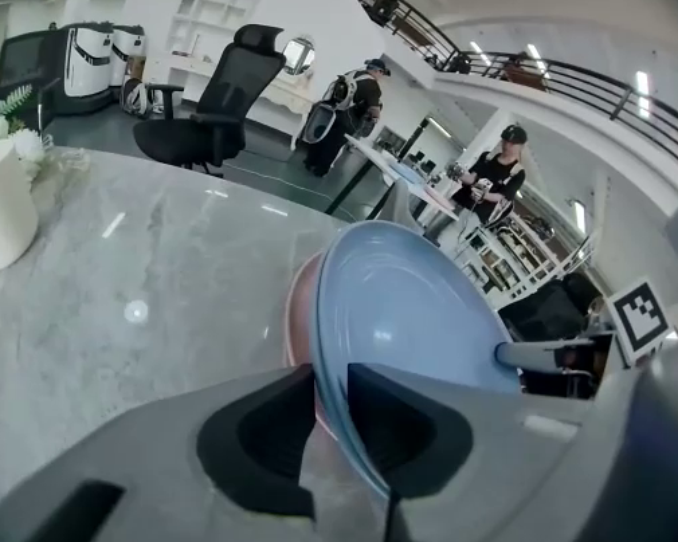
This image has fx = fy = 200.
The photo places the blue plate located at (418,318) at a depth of seven inches.
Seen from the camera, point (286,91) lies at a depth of eighty-two inches.
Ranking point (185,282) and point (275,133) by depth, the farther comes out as point (275,133).
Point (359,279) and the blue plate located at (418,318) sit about three inches from each other.
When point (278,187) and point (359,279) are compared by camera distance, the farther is point (278,187).
